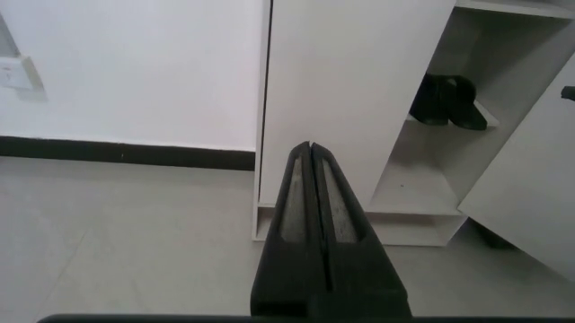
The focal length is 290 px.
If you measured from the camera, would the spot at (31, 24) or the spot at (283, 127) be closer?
the spot at (283, 127)
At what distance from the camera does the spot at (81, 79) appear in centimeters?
around 74.1 cm
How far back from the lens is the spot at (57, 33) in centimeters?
around 67.8 cm
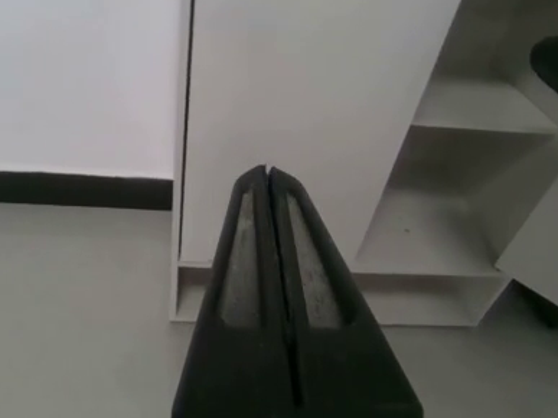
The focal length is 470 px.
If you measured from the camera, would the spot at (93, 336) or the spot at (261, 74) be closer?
the spot at (261, 74)
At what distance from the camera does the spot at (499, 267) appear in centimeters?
around 78.2 cm
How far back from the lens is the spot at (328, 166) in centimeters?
around 58.4 cm
